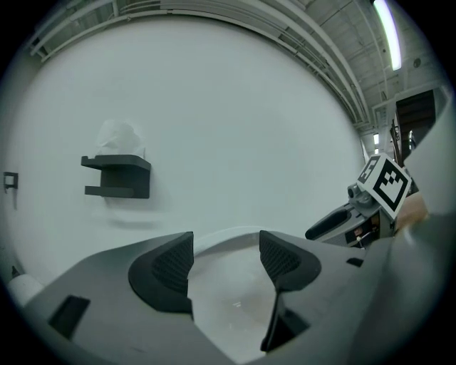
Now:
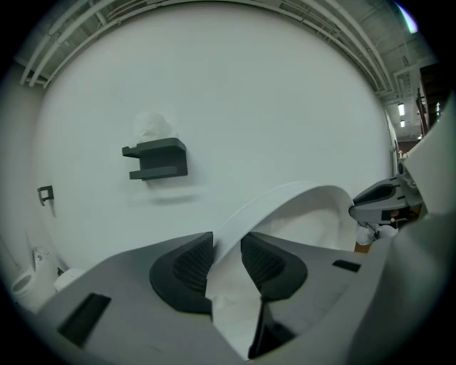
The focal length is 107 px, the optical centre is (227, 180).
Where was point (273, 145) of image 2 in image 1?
[248, 173]
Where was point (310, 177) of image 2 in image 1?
[285, 207]
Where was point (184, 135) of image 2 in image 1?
[151, 151]
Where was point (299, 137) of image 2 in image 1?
[277, 165]
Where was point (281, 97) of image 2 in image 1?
[262, 123]
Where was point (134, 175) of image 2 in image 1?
[89, 191]
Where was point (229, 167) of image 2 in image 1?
[197, 194]
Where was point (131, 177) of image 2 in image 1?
[86, 192]
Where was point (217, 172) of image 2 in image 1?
[183, 199]
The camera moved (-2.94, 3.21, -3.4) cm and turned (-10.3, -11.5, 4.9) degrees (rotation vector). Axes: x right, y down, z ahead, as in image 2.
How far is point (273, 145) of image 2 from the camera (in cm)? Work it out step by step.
Match in image 1: (248, 173)
Lens distortion: small
Corrected for the turn = (248, 173) rotated by (10.3, 11.5, -4.9) degrees = (271, 149)
Shift in y = 149 - 145 = 4 px, too small to triangulate
Estimated depth ≈ 36.3 cm
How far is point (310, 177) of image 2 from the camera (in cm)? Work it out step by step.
Match in image 1: (285, 207)
Lens distortion: too large to triangulate
Estimated depth ≈ 39.9 cm
